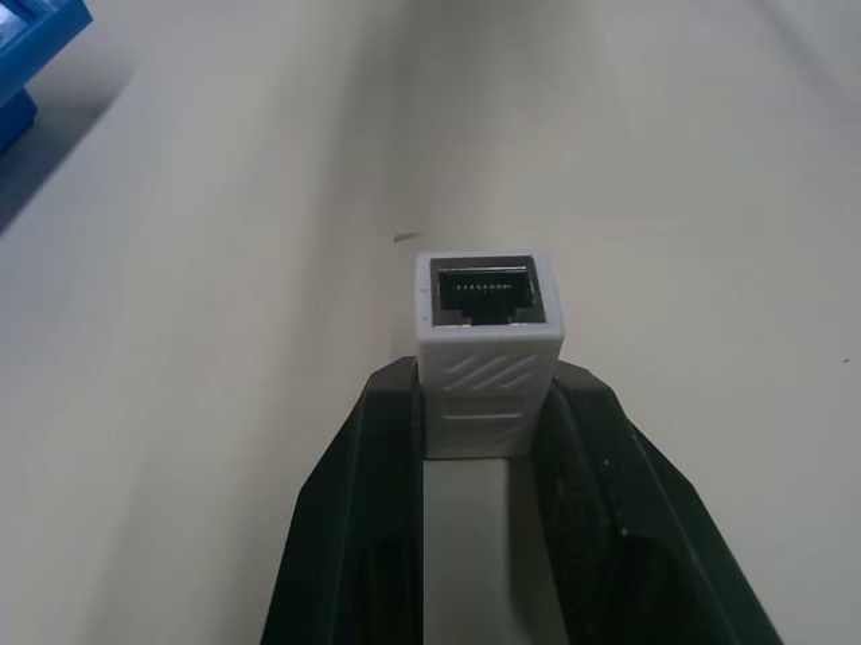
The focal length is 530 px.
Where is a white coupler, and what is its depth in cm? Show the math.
Position in the image: (487, 336)
Opposite edges: (419, 356), (557, 356)
Size in the image = 557 - 419 = 138 px
True size ≈ 2.0 cm
Distance = focal length * true size / size in the image = 530 * 2.0 / 138 = 7.7 cm
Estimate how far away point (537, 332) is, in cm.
7.2
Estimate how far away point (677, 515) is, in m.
0.061
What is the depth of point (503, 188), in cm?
14.5
